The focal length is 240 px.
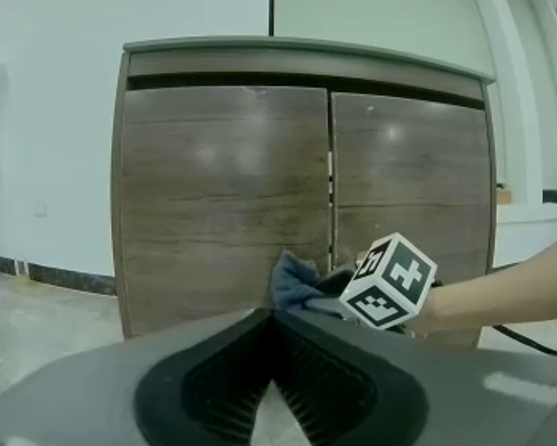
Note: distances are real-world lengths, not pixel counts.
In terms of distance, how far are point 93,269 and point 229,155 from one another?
36.70 inches

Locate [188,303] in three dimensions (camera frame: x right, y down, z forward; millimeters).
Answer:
(-152, 141, 390)

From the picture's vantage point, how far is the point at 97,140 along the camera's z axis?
0.803 meters

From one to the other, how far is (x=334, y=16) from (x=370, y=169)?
117.8cm

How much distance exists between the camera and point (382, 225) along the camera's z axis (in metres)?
0.403

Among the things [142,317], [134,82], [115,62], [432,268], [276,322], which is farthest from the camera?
[115,62]

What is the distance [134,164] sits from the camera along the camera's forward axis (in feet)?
1.142

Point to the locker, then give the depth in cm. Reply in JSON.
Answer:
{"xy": [225, 206], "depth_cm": 37.5}

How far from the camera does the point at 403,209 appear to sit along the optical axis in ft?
1.320

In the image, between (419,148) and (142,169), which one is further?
(419,148)

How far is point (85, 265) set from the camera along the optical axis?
861 millimetres

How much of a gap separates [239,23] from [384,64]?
31.53 inches

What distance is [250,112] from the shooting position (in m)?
0.359

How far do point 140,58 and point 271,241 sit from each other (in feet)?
1.307

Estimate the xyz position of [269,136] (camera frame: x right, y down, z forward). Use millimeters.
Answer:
(-13, -140, 368)

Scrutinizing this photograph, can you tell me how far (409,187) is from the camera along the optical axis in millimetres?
398

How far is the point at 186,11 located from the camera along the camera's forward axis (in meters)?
0.770

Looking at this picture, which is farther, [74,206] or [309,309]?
[74,206]
